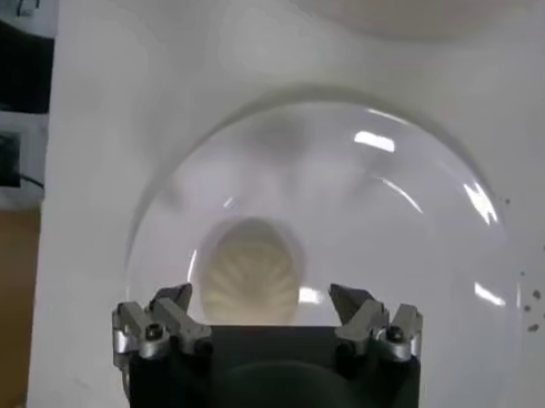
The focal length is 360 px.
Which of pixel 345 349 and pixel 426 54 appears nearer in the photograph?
pixel 345 349

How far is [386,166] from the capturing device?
0.293m

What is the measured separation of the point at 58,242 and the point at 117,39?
0.168 metres

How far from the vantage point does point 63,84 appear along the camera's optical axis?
0.902 feet

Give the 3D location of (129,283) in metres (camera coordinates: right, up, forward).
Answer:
(-0.112, -0.062, 0.275)

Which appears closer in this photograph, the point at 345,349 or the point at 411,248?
the point at 345,349

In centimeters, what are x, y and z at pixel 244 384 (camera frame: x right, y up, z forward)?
(-1.0, -6.4, 12.8)

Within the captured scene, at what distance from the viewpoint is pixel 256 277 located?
0.286 m

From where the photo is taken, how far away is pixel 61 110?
27.4 centimetres

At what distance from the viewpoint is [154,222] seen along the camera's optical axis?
27.5 cm

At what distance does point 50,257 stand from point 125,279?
0.203 ft

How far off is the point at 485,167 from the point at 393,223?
8.9cm

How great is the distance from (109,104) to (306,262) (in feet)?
0.657

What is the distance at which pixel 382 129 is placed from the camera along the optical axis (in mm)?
290

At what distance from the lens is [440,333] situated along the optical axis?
301mm

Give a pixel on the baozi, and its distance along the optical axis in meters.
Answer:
(251, 272), 0.285 meters

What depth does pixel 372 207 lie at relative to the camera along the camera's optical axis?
0.970 ft
